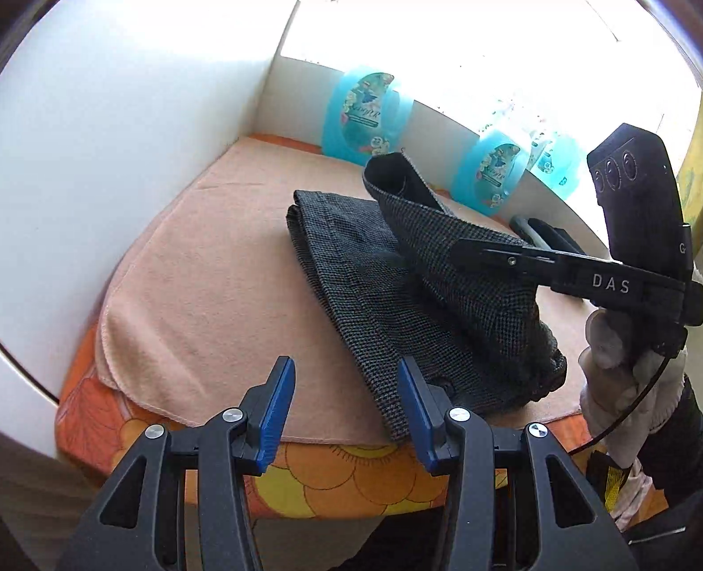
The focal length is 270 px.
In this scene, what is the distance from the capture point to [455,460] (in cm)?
6.2

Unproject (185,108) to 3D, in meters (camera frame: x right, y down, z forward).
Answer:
(-0.177, -0.193, 0.210)

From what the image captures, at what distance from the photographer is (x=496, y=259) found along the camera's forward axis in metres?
0.16

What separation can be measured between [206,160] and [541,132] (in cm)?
93.4

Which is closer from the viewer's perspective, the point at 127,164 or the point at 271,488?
the point at 271,488

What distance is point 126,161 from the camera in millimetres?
144

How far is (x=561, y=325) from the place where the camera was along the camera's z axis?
0.39 meters

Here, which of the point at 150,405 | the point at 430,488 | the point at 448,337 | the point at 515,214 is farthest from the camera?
the point at 515,214

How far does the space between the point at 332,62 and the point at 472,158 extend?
0.38 meters

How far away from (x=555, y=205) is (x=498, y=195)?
0.30 metres

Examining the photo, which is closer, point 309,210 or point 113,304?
point 113,304

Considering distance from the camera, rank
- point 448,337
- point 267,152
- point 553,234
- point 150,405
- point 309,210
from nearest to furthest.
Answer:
1. point 150,405
2. point 448,337
3. point 309,210
4. point 267,152
5. point 553,234

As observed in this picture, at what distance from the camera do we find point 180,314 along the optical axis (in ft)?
0.54

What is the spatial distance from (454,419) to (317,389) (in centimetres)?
11.1

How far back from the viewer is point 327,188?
0.38 meters

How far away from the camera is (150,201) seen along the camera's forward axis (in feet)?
0.69

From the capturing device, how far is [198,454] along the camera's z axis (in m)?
0.06

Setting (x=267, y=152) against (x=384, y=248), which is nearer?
(x=384, y=248)

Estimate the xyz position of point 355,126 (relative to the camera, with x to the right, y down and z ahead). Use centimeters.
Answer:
(1.0, -30.9, 47.1)

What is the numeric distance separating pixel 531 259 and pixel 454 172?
1.794ft

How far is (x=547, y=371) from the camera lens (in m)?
0.17

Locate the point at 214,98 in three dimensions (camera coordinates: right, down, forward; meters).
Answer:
(-0.180, -0.251, 0.271)

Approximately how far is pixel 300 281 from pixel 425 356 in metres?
0.12
